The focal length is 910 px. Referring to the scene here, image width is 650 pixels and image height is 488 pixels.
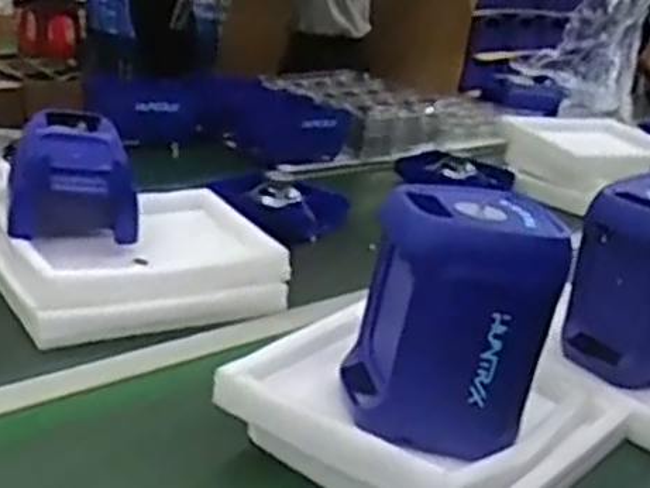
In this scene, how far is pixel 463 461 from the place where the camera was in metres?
0.921

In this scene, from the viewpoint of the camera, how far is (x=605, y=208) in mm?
1202

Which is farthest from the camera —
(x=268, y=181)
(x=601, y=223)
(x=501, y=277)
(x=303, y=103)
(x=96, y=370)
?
(x=303, y=103)

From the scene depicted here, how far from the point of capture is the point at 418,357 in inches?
35.55

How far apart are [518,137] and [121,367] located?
1.352 m

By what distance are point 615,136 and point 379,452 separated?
177.3cm

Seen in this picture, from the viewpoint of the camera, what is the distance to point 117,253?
132.7 cm

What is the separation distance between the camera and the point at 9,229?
1282mm

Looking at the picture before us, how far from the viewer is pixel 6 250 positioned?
125.4cm

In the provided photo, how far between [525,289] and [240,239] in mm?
611

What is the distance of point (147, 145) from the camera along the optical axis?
86.81 inches

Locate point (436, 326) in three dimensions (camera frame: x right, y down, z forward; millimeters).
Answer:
(108, 80, 888)

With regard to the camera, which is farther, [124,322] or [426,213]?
[124,322]

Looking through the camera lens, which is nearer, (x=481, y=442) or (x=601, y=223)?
(x=481, y=442)

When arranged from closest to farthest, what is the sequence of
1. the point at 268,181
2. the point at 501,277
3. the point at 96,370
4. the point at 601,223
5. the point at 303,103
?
the point at 501,277 < the point at 96,370 < the point at 601,223 < the point at 268,181 < the point at 303,103

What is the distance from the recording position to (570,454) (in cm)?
111.3

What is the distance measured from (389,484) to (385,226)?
0.852ft

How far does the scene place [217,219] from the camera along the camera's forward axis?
4.710 feet

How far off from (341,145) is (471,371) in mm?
1281

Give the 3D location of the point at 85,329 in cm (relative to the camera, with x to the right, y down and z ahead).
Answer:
(-30.4, 10.8, 115.9)

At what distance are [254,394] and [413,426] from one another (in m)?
0.163

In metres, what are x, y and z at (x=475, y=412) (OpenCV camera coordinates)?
(0.149, 0.166, 0.902)

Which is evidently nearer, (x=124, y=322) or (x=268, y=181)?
(x=124, y=322)
